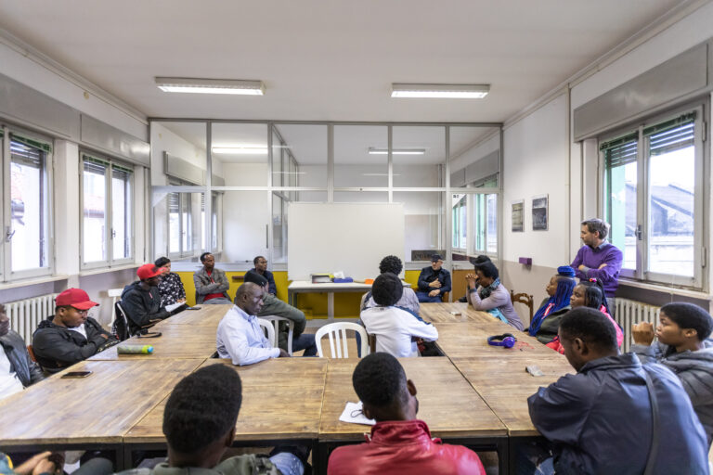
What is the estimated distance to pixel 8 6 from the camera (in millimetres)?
2994

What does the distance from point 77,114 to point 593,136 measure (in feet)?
19.4

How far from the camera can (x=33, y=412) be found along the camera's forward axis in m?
1.56

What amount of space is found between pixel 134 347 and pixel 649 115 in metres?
4.58

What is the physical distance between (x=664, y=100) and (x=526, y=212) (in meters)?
2.52

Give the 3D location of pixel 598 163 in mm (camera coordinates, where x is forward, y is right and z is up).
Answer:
(4246, 2750, 839)

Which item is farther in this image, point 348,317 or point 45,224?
point 348,317

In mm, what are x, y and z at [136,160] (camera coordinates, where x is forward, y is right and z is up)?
(5570, -3289, 1143)

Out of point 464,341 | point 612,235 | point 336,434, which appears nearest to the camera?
point 336,434

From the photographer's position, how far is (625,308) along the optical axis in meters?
3.66

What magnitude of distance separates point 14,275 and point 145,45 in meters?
2.58

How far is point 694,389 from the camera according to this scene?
5.03 feet

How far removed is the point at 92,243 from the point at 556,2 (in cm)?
572

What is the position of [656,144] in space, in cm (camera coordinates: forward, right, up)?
(346, 279, 87)

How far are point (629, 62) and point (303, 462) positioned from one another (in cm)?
433

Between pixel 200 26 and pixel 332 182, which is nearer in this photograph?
pixel 200 26

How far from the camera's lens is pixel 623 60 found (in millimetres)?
3639

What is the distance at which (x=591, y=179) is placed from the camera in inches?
168

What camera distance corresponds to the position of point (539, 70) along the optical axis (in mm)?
4191

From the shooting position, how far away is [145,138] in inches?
233

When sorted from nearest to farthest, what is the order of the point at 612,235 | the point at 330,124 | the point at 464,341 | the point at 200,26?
the point at 464,341 → the point at 200,26 → the point at 612,235 → the point at 330,124

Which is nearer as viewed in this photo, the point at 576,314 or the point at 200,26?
the point at 576,314

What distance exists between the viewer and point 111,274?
525 centimetres
